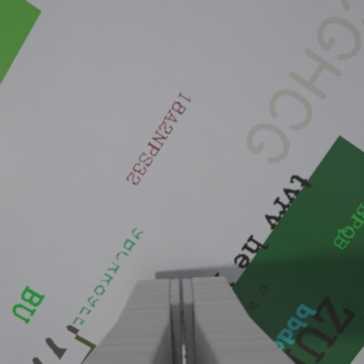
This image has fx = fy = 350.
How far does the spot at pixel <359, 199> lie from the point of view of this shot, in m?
around 0.101 meters
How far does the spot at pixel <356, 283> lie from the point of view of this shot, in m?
around 0.105 meters
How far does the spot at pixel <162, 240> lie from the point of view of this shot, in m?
around 0.101 meters
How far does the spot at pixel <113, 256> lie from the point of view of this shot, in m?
around 0.101 meters
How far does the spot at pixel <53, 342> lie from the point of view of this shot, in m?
around 0.104 meters
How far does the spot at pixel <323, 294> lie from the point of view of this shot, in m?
around 0.105 meters
